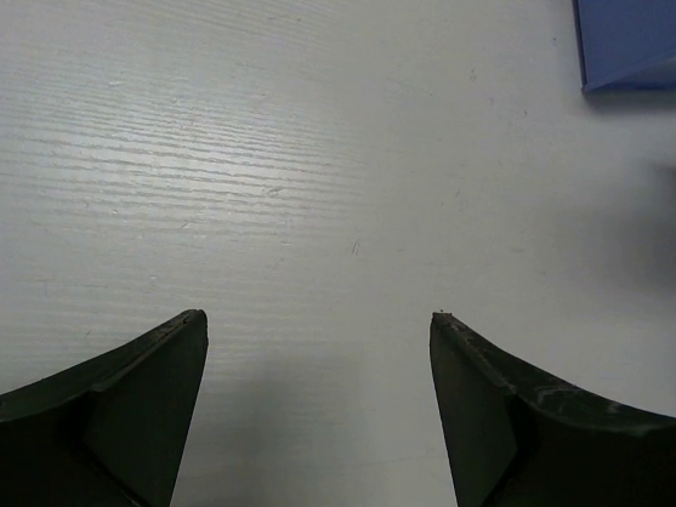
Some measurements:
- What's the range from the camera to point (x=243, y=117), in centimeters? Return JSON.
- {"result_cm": 22.2}
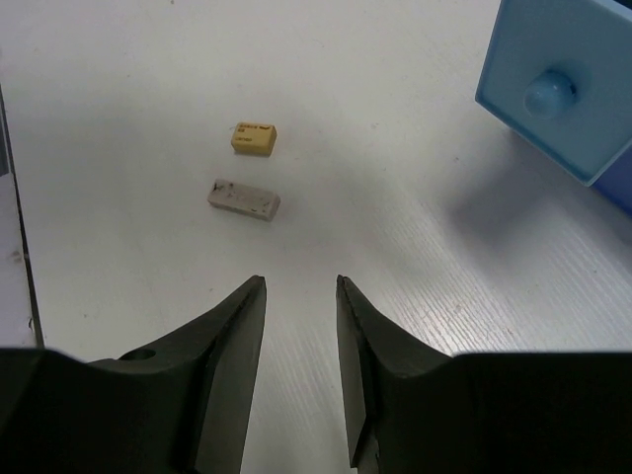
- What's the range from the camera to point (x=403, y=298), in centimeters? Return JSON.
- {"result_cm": 25.7}
